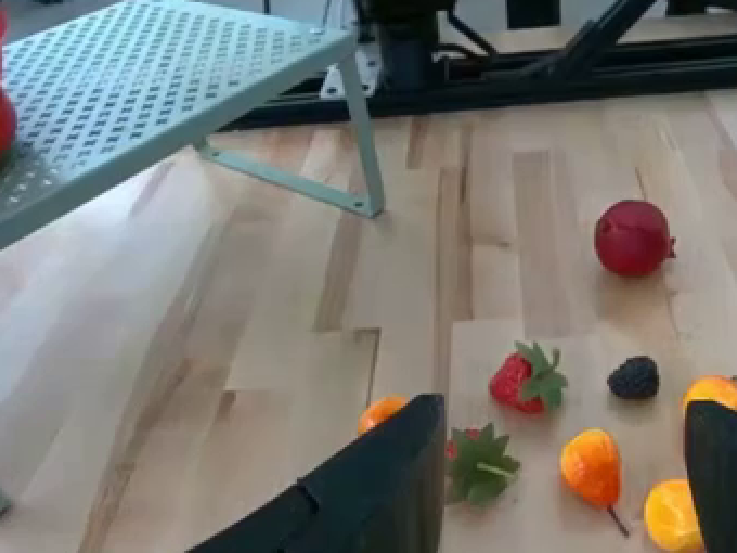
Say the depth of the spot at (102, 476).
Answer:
15.5 in.
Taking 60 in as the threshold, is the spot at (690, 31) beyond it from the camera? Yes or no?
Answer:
No.
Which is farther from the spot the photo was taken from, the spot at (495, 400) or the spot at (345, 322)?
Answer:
The spot at (345, 322).
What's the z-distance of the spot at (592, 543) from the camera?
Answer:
11.6 in.
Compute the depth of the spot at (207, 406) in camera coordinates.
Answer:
16.3 in.
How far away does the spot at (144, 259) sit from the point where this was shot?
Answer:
21.5 in.
